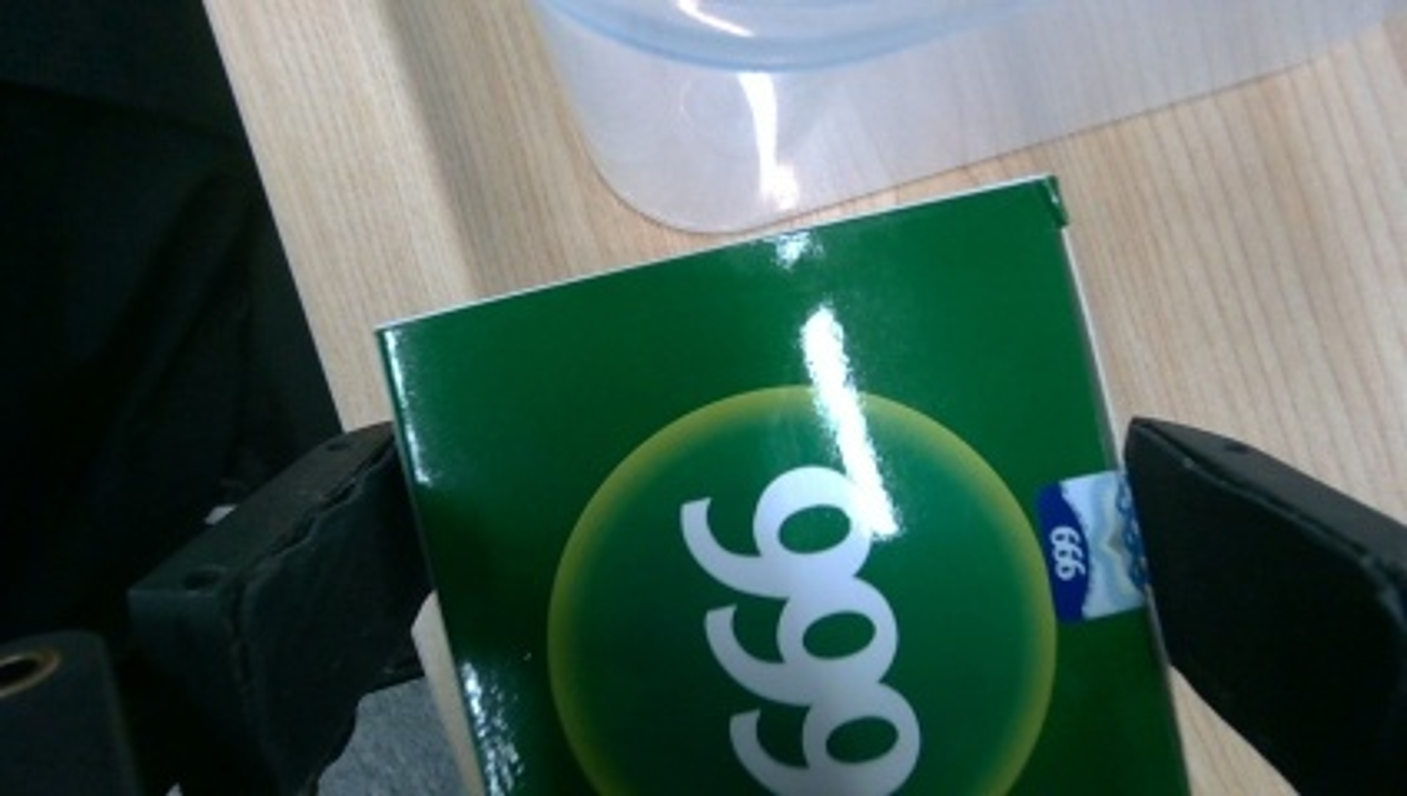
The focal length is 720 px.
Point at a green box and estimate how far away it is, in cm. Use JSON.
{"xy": [768, 492], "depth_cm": 7.7}
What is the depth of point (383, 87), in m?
0.15
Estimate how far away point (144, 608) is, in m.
0.06
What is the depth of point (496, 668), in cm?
7.8
